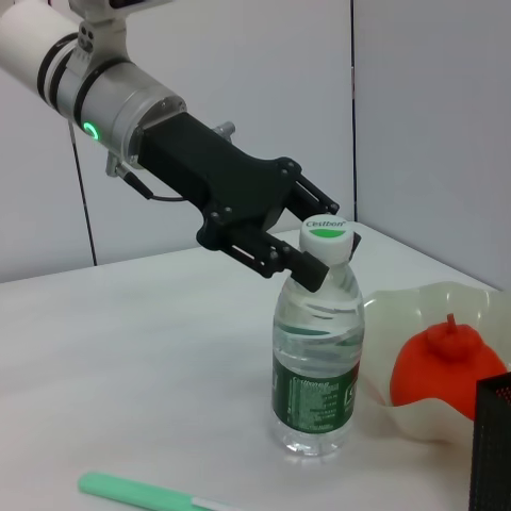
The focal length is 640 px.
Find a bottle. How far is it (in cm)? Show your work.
Pixel: (319, 362)
Edges: (316, 455), (320, 214)
Apparent size = sqrt((320 - 316)**2 + (455 - 214)**2) = 241 px
Real size ~ 16.8 cm
Distance from the camera = focal length * real size / apparent size = 640 * 16.8 / 241 = 44.6 cm
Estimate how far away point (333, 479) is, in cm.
44.1
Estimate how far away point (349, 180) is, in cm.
98.1
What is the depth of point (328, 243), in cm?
39.5
